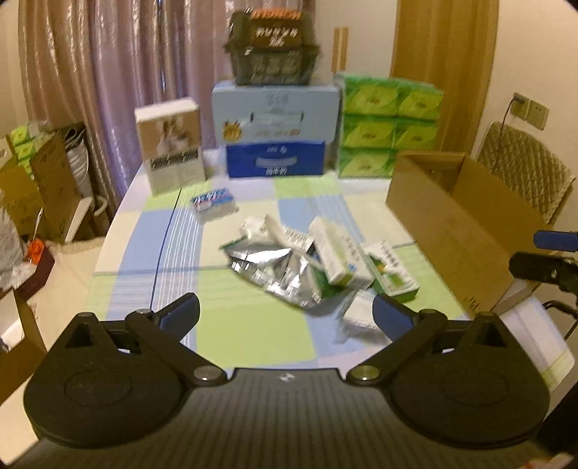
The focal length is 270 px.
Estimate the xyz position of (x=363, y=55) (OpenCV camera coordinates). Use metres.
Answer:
(0.284, -0.651, 0.822)

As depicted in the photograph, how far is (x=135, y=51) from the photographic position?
105.4 centimetres

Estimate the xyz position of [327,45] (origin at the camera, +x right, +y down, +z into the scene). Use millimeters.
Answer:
(195, -900, 1075)

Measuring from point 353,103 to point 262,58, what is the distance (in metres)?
0.219

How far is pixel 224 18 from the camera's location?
110.3 centimetres

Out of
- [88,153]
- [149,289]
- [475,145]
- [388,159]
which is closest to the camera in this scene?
[149,289]

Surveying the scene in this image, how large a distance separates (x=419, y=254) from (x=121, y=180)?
1706 mm

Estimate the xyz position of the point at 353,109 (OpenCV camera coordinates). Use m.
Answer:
(0.149, -0.269, 0.545)

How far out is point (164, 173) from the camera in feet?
1.783

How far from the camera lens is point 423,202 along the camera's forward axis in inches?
17.30

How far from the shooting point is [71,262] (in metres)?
0.734

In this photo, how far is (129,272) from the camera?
1.300 ft

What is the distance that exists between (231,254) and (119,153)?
146.2cm

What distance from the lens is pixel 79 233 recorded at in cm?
99.3

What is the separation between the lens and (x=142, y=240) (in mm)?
455

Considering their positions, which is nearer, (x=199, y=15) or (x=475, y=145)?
(x=475, y=145)

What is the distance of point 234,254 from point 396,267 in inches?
9.76

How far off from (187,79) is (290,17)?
108.0cm

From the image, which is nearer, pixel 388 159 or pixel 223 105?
pixel 223 105

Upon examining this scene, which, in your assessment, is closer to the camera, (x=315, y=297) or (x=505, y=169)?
(x=315, y=297)

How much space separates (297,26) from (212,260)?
1.587ft

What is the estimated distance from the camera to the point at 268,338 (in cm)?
33.0

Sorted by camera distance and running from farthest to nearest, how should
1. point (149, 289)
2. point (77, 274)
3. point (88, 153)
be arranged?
point (88, 153), point (77, 274), point (149, 289)
